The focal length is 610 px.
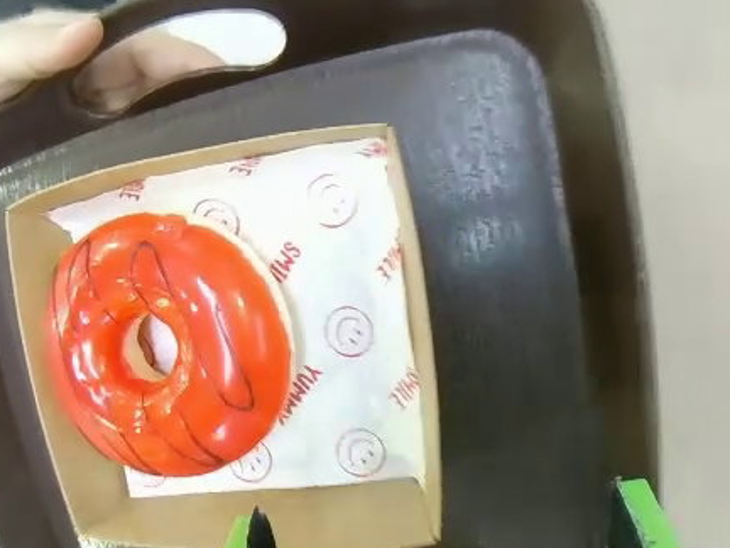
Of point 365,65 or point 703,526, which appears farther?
point 703,526

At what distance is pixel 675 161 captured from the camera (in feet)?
1.402

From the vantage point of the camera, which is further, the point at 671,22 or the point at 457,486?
the point at 671,22

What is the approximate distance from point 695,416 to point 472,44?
0.361 m

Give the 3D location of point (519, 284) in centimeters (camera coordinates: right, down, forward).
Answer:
(6.2, 0.4, 24.3)

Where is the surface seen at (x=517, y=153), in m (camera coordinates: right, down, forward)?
(0.061, -0.050, 0.241)

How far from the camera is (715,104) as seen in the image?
1.389 ft

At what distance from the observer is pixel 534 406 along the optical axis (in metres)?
0.244

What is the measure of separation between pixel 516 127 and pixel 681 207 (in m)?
0.262

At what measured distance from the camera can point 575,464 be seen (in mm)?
244

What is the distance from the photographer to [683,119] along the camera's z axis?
42.5cm

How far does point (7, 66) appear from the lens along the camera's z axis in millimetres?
209

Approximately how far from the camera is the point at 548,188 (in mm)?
241

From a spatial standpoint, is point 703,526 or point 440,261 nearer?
point 440,261

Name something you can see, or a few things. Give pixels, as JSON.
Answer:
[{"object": "red donut", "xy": [166, 340]}]

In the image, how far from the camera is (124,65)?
0.779ft

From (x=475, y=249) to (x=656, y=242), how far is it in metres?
0.258

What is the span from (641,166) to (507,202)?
246mm
